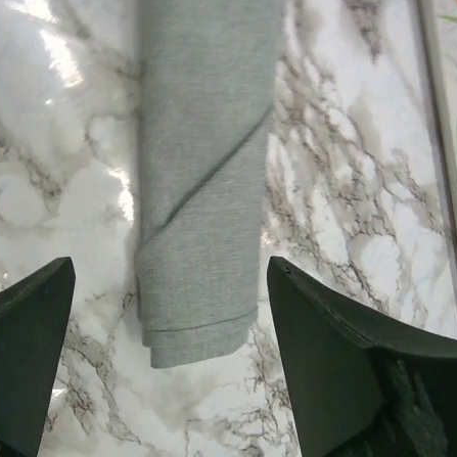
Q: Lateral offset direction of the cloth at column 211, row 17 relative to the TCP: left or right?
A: right
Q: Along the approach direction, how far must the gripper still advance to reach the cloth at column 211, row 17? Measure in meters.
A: 0.151 m
